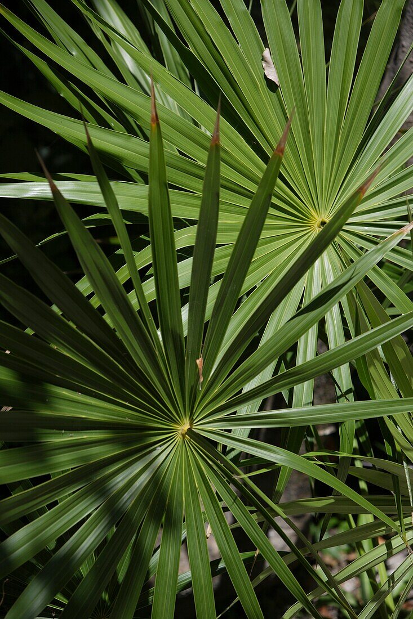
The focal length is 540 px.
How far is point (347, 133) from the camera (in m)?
0.71
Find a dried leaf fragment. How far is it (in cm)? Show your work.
Pixel: (269, 67)
Endpoints: (264, 49), (277, 85)
Span in the image = sqrt((277 - 264)^2 + (85 - 49)^2) = 38 px
True span ≈ 5.0 cm
Depth = focal length * true span / span in the image = 540 * 5.0 / 38 = 71.1 cm
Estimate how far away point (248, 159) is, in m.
0.68
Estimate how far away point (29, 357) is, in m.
0.48
